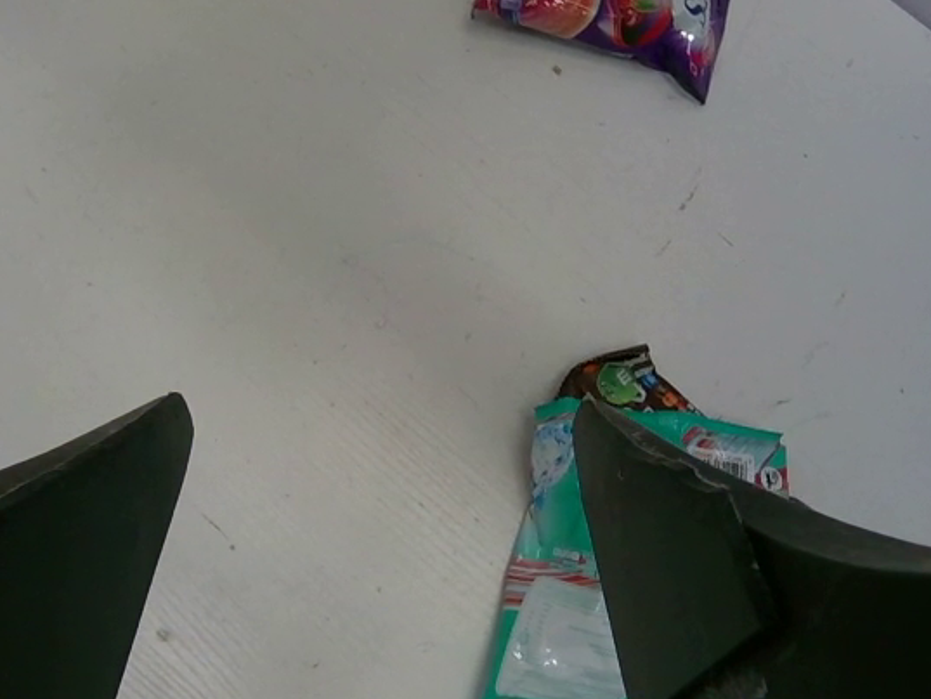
Q: What lateral offset do the fingertips have to make up to be aligned with the teal packet seen at x=553, y=689? Tell me briefly.
A: From here, 70 mm right.
Q: What is the fingertip distance to the green packet seen at x=746, y=451? Tell me briefly.
A: About 250 mm from the green packet seen at x=746, y=451.
